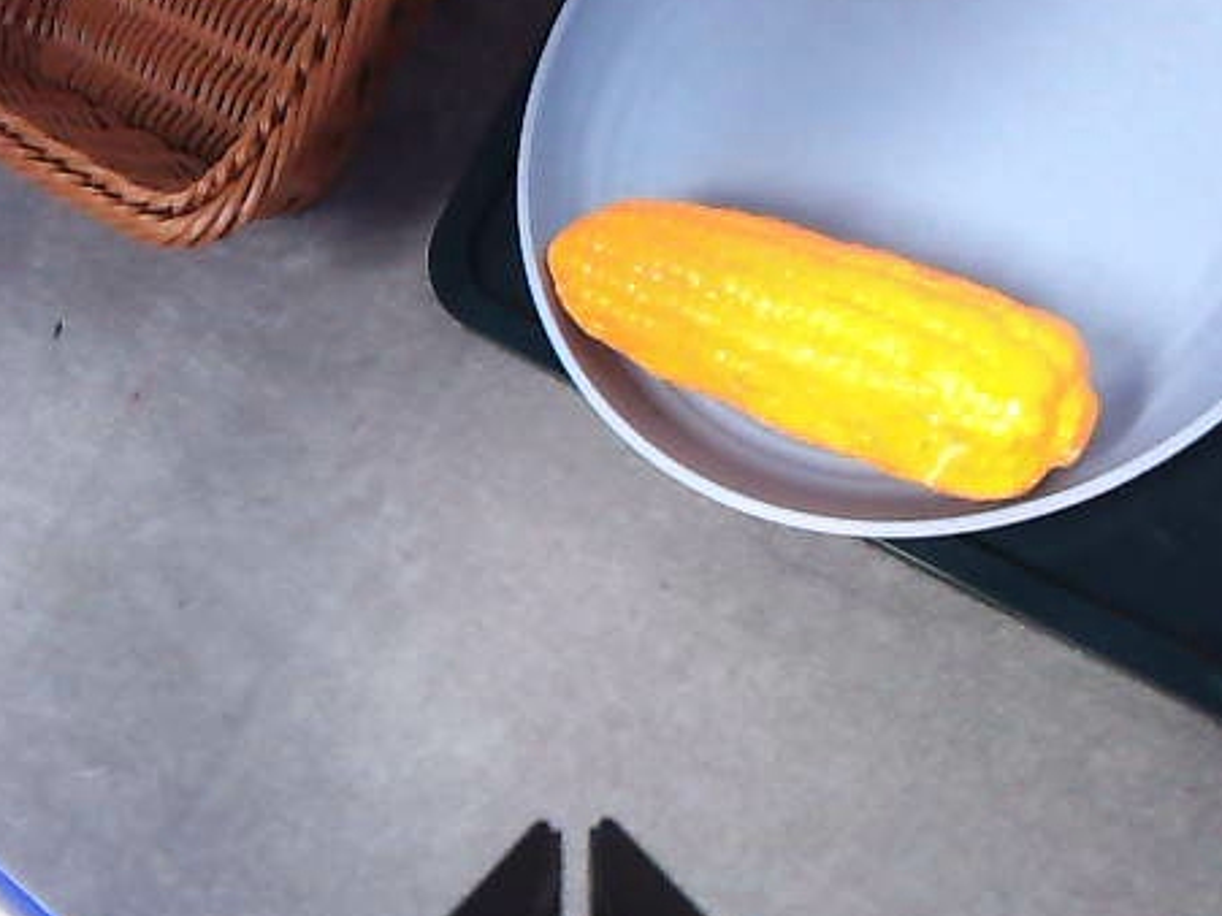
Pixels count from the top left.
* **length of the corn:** 5.3 inches
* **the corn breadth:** 1.7 inches
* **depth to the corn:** 10.3 inches
